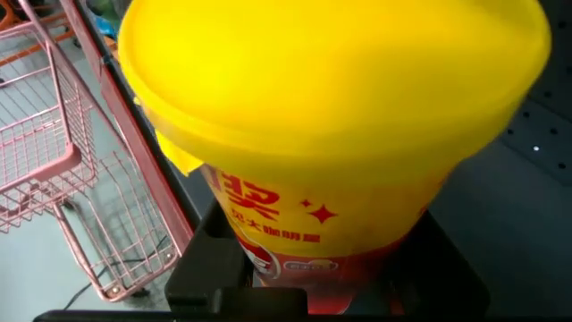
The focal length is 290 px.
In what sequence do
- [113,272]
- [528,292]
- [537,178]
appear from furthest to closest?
[113,272] > [537,178] > [528,292]

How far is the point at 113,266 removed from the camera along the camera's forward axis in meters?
1.074

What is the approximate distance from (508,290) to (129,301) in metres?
1.153

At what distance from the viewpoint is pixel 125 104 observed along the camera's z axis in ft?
1.115

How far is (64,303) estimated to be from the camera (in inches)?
40.57

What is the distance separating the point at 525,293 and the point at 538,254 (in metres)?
0.037

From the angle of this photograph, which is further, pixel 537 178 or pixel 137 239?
pixel 137 239

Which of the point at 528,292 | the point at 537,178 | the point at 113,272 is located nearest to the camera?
the point at 528,292

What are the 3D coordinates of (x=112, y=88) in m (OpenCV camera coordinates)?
(-0.216, -0.091, 0.362)

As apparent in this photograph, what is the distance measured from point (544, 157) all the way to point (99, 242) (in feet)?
4.361

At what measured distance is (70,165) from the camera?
55.4 centimetres

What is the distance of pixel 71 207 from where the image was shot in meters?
1.208

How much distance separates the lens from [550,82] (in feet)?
0.811

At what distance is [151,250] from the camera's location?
112.2 centimetres

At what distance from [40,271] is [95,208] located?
27.3cm

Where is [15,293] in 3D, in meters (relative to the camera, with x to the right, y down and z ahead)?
(-0.979, 0.473, 1.064)

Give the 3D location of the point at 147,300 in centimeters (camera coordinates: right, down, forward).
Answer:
(-50.1, 49.3, 105.0)

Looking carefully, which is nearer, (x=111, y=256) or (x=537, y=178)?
(x=537, y=178)

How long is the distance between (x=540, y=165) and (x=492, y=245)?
0.340 ft

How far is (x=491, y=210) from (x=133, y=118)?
363 mm

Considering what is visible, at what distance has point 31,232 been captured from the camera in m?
1.169

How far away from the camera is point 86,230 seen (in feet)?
3.760
